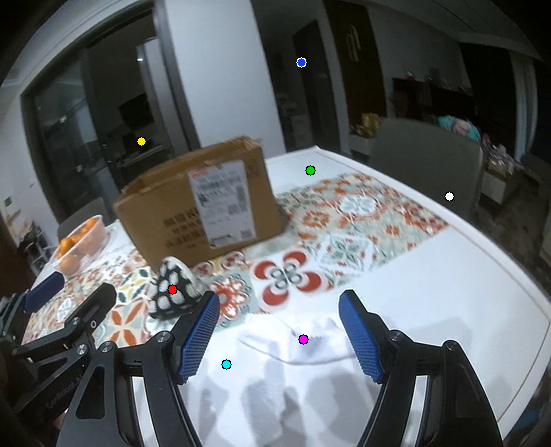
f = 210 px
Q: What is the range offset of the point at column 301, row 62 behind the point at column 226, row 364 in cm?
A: 234.6
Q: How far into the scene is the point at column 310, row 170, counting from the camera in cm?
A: 55.5
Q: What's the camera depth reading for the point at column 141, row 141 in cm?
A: 276.2
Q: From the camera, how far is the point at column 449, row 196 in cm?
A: 33.5
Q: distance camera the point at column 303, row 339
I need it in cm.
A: 19.0
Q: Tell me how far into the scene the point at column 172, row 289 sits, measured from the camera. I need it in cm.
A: 23.3
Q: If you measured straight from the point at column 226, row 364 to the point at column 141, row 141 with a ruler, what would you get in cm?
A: 384.7
